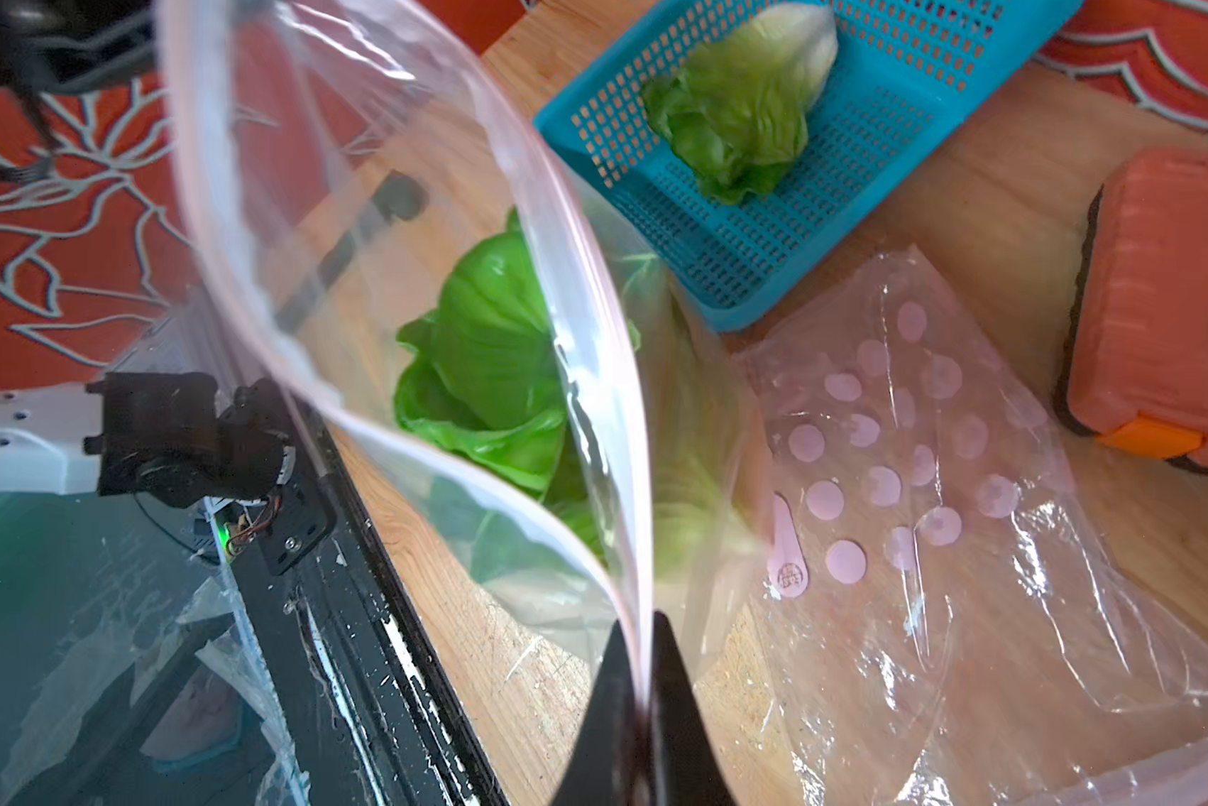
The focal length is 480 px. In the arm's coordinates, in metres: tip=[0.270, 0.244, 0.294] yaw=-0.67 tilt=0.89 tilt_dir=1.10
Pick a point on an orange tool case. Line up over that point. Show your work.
Orange tool case: pixel (1198, 381)
Where the gripper would land: (734, 601)
Offset right in the image ≈ 0.277 m
Offset up in the image ≈ 0.114 m
Image right, in the arm's axes = (cos(yaw), sin(yaw)) = (cos(-0.67), sin(-0.67)) = (0.784, -0.621)
Image up, in the arm's axes = (-sin(yaw), cos(yaw)) = (0.621, 0.784)
Move = offset right × image right + offset up × image up = 0.277 × (0.784, -0.621) + 0.114 × (0.621, 0.784) = (0.288, -0.083) m
New position = tip + move = (0.270, 0.244) + (0.288, -0.083) = (0.558, 0.161) m
Distance to move = √(0.288² + (-0.083)²) = 0.300 m
Already lined up (within 0.02 m)? 0.300 ≥ 0.02, so no
